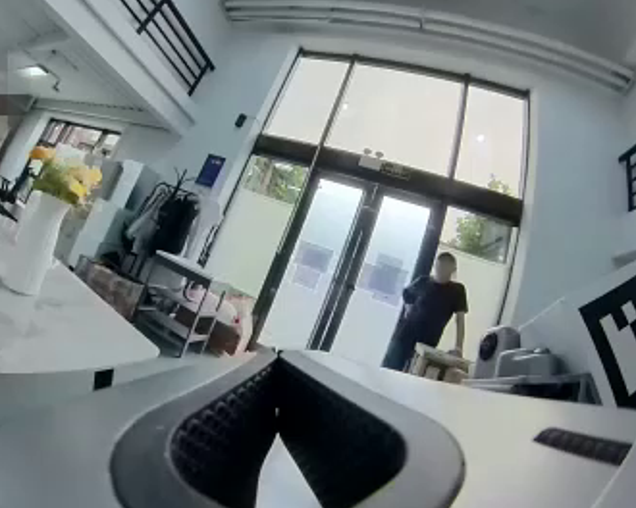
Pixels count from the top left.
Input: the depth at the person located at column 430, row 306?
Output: 254.6 centimeters
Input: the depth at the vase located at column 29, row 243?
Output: 46.7 centimeters
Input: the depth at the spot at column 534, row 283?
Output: 291.4 centimeters
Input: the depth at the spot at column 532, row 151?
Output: 325.4 centimeters
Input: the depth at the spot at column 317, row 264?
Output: 354.6 centimeters
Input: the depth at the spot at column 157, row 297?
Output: 301.7 centimeters
